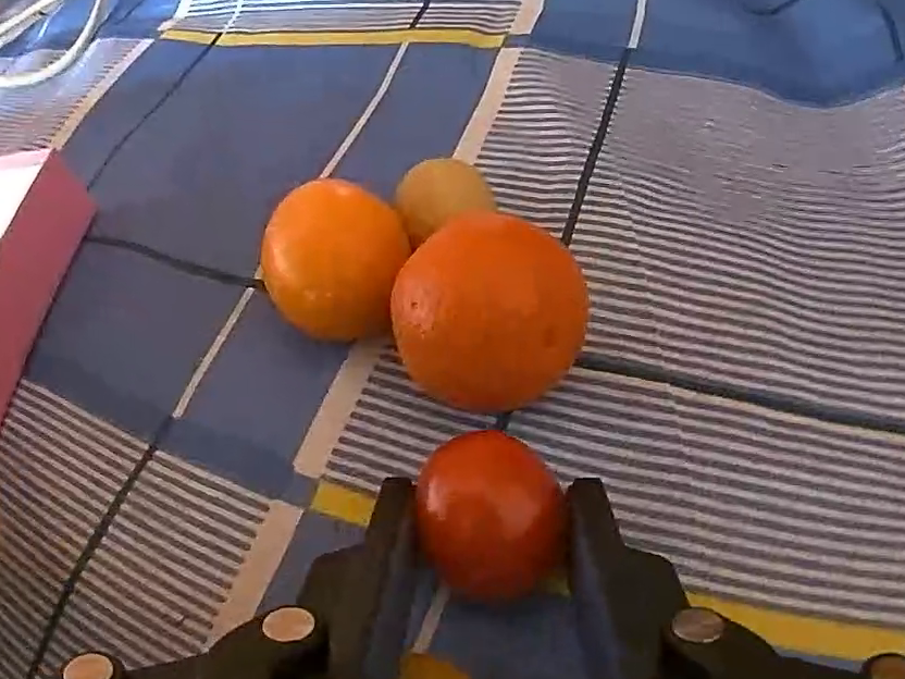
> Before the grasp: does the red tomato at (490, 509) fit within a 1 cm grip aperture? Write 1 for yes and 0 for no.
0
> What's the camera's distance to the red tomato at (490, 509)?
About 4.1 in
